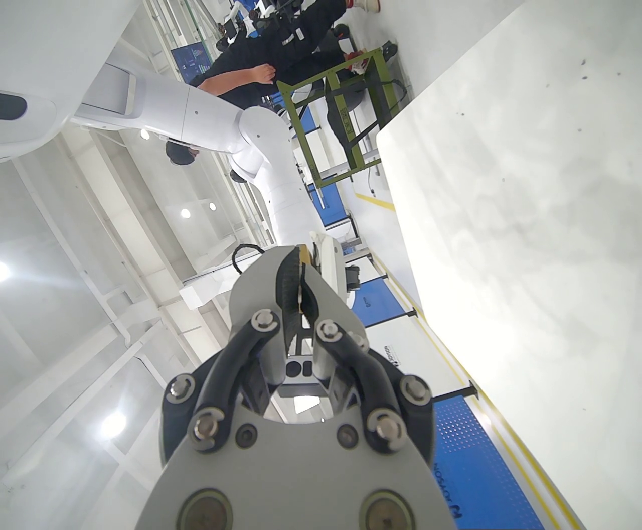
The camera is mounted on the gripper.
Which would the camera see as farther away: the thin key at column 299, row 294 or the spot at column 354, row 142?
spot at column 354, row 142
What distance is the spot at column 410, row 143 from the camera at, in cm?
43.8
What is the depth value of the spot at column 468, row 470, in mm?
1686
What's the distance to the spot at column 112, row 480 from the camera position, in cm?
222.6
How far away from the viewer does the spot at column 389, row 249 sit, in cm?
392.8
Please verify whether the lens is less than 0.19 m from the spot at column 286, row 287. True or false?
True
